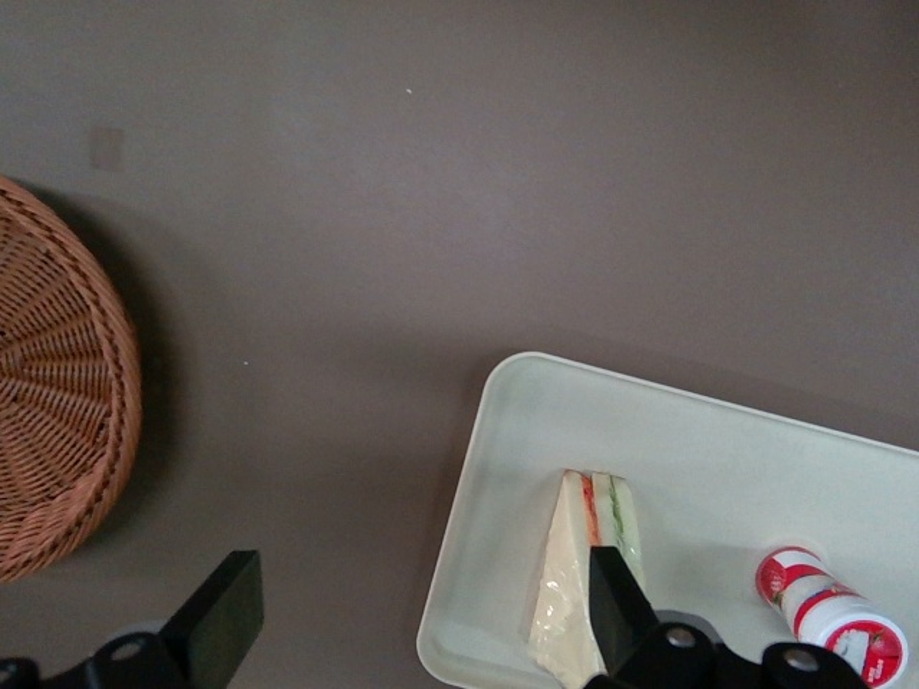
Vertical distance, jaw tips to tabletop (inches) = 9.4
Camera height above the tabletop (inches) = 15.4
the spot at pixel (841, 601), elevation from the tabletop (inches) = 2.9
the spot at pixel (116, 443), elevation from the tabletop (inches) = 2.2
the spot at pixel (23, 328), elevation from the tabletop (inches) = 0.7
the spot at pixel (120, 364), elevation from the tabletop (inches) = 2.1
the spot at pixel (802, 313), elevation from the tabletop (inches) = 0.0
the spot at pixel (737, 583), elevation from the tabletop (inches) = 0.0
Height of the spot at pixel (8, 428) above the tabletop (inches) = 0.6
